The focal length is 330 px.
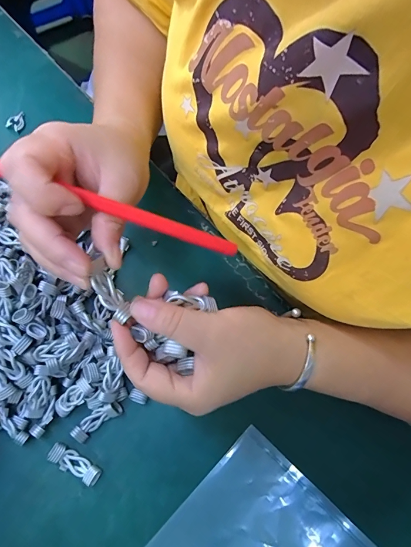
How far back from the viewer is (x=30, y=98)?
1.198 feet

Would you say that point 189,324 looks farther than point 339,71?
Yes

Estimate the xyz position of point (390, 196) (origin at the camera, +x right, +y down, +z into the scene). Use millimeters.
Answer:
(83, -33, 160)

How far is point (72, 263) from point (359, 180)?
0.153 meters

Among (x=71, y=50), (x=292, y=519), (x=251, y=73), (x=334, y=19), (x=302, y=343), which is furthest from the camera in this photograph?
(x=71, y=50)

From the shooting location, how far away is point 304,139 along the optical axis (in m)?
0.183

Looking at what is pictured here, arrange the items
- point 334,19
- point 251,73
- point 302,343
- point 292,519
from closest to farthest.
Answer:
point 334,19 → point 251,73 → point 302,343 → point 292,519

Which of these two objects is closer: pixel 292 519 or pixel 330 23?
pixel 330 23

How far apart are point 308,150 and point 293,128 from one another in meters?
0.014

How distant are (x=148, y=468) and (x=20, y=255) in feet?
0.725

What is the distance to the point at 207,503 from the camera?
0.262 metres

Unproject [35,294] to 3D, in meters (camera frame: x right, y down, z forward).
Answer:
(-0.139, 0.018, 0.262)

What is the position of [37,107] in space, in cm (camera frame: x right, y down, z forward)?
(-18.2, -17.7, 36.3)

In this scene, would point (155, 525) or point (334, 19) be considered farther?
point (155, 525)

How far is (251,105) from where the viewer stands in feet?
0.611

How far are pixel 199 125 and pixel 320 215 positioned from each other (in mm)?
97

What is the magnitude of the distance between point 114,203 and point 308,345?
0.486ft

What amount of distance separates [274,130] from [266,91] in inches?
0.76

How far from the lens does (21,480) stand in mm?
256

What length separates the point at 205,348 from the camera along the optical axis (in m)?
0.191

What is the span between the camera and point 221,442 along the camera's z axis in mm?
278

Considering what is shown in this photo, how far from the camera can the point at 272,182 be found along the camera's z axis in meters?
0.215

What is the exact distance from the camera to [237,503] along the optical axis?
260 millimetres
